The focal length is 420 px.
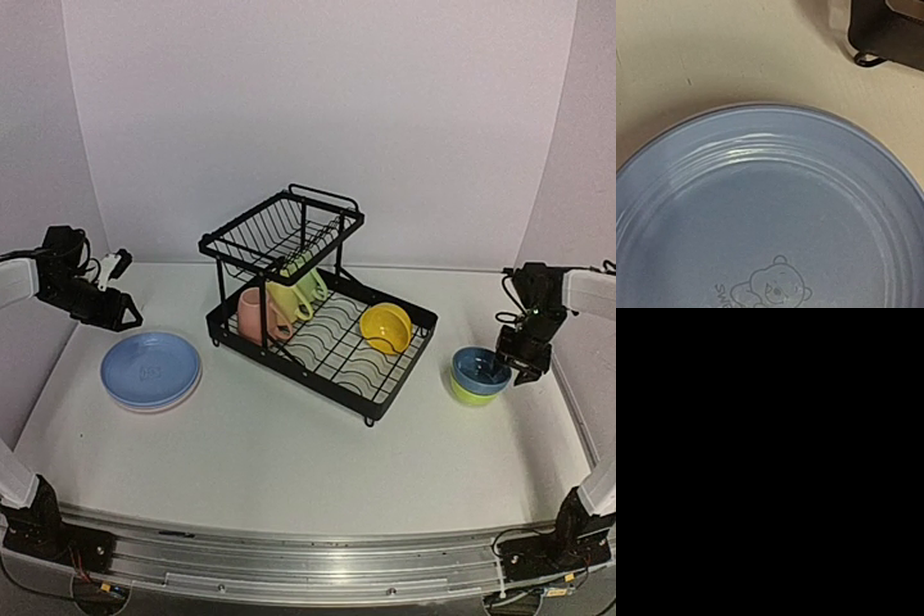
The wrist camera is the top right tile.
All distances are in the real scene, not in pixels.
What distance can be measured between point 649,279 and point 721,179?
0.206ft

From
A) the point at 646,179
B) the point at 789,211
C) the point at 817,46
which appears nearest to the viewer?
the point at 646,179

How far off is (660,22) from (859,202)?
0.16 metres

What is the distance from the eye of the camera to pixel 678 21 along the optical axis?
239 millimetres

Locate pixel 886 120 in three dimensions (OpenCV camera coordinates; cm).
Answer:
(7.6, -2.1, 26.3)

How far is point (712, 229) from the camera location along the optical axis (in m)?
0.21

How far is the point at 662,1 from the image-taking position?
238 mm

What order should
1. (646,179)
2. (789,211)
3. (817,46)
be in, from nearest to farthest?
(646,179) < (789,211) < (817,46)

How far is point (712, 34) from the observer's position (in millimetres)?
243

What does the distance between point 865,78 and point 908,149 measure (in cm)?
5.4

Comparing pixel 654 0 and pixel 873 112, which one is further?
pixel 873 112

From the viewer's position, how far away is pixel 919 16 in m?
0.27

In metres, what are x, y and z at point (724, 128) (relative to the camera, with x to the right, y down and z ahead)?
(-0.022, -0.012, 0.203)

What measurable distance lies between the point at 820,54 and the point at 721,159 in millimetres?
100

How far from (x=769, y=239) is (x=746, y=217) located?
0.02m

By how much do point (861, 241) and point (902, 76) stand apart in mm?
117

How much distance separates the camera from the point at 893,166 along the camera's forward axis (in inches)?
8.73

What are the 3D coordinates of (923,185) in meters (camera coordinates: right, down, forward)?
(0.102, 0.022, 0.265)

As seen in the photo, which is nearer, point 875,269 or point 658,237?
point 658,237

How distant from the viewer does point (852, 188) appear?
0.23 m

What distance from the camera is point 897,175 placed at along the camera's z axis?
0.22m

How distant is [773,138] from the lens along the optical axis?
21.3 cm

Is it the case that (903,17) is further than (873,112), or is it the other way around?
(873,112)
